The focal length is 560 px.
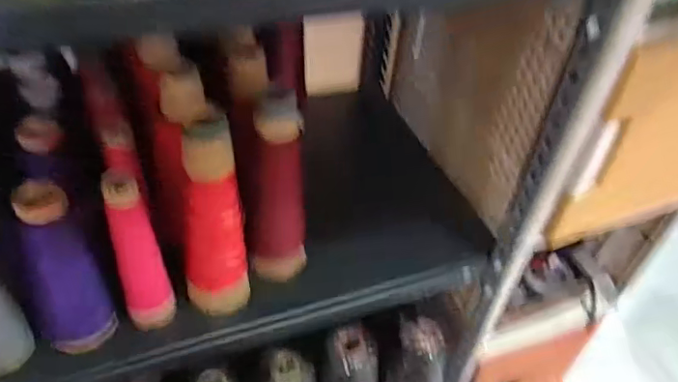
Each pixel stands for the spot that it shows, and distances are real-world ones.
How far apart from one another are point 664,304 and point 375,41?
166.1 centimetres

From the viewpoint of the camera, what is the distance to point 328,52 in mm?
1013

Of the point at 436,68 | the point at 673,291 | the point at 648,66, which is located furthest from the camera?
the point at 673,291

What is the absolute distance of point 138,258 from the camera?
52.9 centimetres

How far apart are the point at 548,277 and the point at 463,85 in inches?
16.25

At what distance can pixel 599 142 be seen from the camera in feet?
1.949

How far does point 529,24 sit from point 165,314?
502mm

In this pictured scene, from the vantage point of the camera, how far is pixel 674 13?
18.97 inches

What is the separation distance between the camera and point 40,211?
468 millimetres

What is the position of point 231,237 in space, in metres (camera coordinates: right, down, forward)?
(-0.104, 0.045, 0.543)

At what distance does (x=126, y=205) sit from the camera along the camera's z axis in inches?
19.43

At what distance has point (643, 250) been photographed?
910 millimetres

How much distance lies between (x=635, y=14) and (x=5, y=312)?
0.631m

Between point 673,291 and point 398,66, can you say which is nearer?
point 398,66

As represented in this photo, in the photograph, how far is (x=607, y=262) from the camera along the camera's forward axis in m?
0.962

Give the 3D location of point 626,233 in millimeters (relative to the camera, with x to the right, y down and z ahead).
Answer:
(475, 70, 927)

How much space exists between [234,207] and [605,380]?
1.445 m

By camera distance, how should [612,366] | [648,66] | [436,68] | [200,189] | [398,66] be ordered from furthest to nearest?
1. [612,366]
2. [398,66]
3. [436,68]
4. [648,66]
5. [200,189]

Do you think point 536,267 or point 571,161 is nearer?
point 571,161

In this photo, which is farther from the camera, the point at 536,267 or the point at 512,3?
the point at 536,267

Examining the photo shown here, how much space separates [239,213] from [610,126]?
39.1cm

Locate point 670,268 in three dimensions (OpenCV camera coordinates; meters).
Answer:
(1.143, 0.266, 1.935)

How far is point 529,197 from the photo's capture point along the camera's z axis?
636mm
